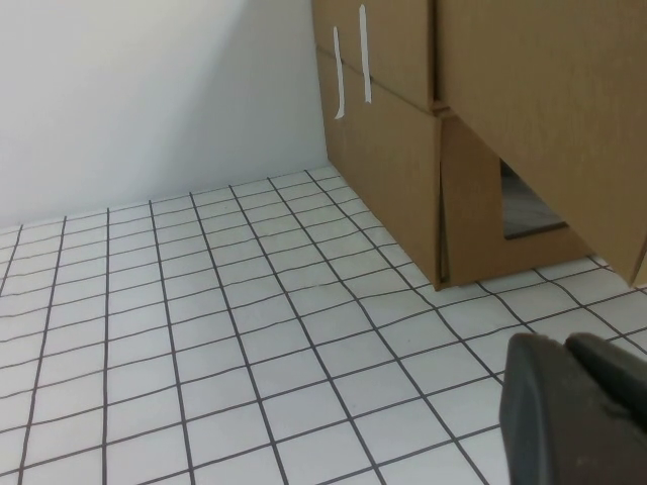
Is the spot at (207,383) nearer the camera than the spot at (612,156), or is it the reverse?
The spot at (612,156)

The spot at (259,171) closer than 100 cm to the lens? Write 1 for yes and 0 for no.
1

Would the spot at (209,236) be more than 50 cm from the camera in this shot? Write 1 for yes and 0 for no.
1

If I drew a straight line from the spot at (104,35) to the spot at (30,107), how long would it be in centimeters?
11.3 cm

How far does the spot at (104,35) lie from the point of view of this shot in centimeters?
65.3 cm

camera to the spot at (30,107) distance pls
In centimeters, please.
66.8 cm

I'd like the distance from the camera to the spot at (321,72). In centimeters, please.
70.6 cm

